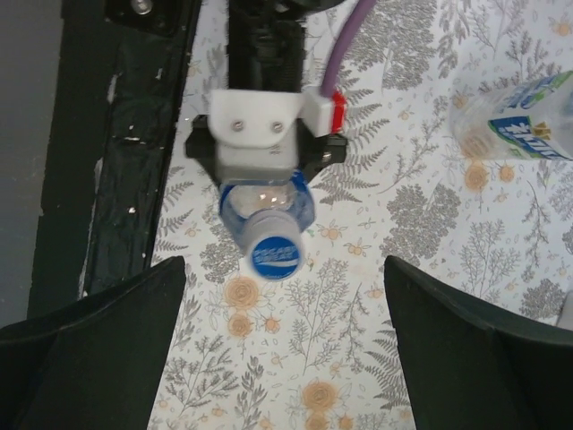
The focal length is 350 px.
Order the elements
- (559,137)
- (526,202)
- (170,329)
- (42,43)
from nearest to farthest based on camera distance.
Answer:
(170,329) < (559,137) < (42,43) < (526,202)

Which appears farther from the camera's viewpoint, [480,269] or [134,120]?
[480,269]

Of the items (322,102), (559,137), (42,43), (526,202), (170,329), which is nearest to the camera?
(170,329)

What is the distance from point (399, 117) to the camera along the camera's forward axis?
1.300 feet

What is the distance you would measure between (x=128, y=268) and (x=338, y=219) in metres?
0.249

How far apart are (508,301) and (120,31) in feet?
1.813

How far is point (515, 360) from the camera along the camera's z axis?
0.063 metres

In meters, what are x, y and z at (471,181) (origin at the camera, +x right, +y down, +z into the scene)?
(0.220, -0.045, 0.417)

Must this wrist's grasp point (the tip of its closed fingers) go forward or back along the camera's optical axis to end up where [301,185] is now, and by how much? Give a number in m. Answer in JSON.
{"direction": "forward", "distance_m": 0.069}

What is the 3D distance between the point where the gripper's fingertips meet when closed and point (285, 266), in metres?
0.027

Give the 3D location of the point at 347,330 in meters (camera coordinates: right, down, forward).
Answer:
(0.076, 0.138, 0.436)

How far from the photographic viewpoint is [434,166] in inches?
16.11

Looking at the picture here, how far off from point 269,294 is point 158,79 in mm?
268

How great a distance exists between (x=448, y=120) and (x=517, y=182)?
0.384ft

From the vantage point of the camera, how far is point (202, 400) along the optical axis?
43.5 cm

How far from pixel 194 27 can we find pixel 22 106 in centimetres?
19.6

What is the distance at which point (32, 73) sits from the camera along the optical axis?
0.356m

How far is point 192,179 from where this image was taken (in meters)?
0.388

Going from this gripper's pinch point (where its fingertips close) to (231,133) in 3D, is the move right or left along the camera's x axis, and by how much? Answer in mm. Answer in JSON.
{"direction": "left", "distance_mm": 26}

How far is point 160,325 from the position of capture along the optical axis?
0.121 m

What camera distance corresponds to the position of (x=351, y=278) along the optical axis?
42.4cm

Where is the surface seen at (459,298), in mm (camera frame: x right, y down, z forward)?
(48, 22, 96)

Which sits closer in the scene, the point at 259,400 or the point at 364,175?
the point at 364,175

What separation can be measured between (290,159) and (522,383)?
0.141m

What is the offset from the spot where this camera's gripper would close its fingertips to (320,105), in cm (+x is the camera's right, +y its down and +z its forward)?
(1.7, -7.1, 1.2)

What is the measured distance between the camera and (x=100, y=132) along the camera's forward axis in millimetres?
372

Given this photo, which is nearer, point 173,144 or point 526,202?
point 173,144
